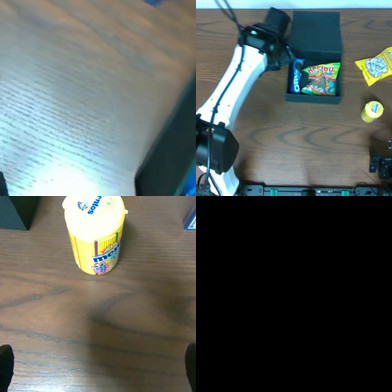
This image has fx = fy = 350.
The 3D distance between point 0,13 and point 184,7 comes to 5in.
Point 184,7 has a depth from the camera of 10in.
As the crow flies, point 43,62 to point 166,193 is 5in.
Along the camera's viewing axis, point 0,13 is 10in out.
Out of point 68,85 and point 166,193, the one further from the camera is point 68,85.
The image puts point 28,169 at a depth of 11in.
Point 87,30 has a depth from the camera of 10in.
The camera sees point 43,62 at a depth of 10in.
